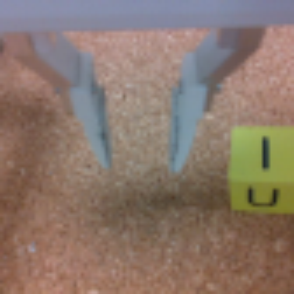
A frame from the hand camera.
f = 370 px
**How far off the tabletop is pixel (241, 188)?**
2.8 cm

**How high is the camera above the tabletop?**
20.2 cm

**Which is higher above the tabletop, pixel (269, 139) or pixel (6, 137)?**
Pixel (269, 139)

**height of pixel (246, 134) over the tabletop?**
3.6 cm

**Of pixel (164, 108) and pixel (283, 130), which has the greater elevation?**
Pixel (283, 130)

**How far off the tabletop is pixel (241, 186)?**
3.0 cm

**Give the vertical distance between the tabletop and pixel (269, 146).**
3.6 cm

